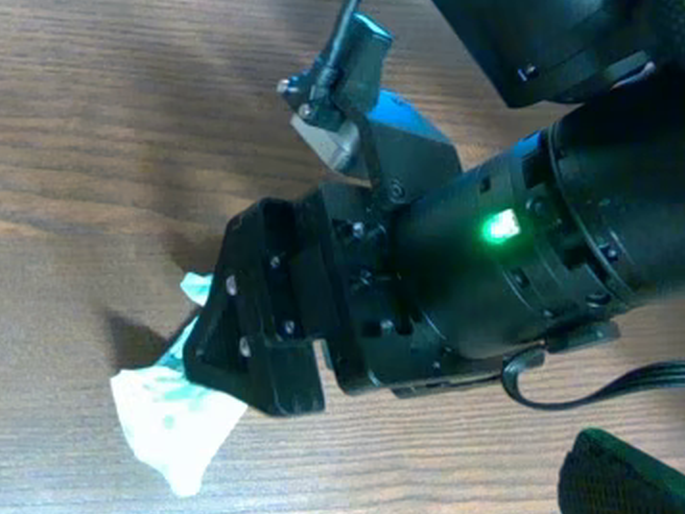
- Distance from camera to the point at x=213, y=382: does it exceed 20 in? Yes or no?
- no
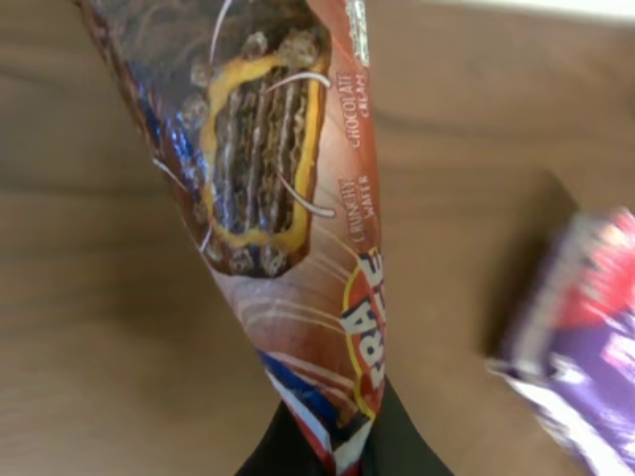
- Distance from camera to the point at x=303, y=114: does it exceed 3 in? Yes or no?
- no
